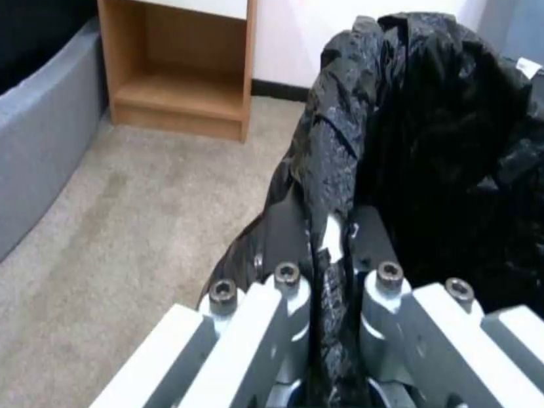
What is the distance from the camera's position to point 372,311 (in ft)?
0.282

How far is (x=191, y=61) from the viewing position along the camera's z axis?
1198 millimetres

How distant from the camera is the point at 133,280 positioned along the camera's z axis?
60.7cm

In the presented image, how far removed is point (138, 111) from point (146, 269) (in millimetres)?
477

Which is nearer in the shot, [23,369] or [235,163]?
[23,369]

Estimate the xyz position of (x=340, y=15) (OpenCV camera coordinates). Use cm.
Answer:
(24.9, -51.1, 113.8)

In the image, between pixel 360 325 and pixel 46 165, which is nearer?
pixel 360 325

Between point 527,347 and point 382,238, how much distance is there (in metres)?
0.046

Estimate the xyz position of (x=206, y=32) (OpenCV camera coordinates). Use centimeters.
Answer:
(-23.4, -46.2, 115.5)

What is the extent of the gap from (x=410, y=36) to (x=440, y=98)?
0.120ft

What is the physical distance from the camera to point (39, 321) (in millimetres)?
532

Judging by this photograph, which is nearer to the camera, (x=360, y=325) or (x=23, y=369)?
(x=360, y=325)

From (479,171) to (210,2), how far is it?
793 mm

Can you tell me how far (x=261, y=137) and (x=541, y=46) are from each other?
95.3 cm

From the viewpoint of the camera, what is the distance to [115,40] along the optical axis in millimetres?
919

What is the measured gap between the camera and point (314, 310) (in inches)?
3.72

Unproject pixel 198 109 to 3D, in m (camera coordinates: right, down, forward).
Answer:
(-0.216, -0.211, 0.966)

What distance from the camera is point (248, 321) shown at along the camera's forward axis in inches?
2.94

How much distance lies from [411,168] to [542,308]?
12.2 cm

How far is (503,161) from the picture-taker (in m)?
0.193

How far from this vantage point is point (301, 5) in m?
1.128

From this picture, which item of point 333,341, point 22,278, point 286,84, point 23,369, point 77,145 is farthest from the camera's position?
point 286,84

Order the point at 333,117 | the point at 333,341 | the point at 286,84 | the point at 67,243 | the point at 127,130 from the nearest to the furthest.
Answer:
the point at 333,341 < the point at 333,117 < the point at 67,243 < the point at 127,130 < the point at 286,84
